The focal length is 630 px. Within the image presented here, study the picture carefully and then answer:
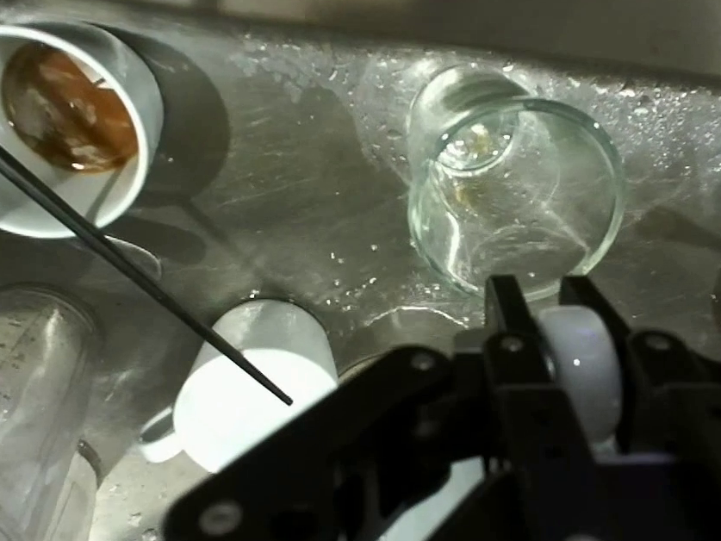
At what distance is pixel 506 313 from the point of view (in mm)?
143

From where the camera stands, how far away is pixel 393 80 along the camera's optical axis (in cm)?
32.9

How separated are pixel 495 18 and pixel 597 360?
3.25 inches

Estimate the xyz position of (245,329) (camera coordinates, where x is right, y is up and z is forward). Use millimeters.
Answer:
(-61, -32, 351)

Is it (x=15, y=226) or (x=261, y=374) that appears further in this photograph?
(x=261, y=374)

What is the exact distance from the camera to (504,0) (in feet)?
0.474

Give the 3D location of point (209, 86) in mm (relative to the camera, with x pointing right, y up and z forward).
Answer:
(-75, 93, 329)

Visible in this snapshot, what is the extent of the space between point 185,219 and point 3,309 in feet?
0.318

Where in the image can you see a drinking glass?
[515,197]

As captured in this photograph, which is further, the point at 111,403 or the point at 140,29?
the point at 111,403

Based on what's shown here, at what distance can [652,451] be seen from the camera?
0.101 m

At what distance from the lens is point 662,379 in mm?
107

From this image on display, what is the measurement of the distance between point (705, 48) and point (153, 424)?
0.330 metres

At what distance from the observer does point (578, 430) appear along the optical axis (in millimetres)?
91

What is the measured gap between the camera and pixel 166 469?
44.1 centimetres

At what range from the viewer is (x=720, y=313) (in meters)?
0.410

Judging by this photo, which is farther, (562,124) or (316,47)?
(316,47)

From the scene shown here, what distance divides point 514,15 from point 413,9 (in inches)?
0.95
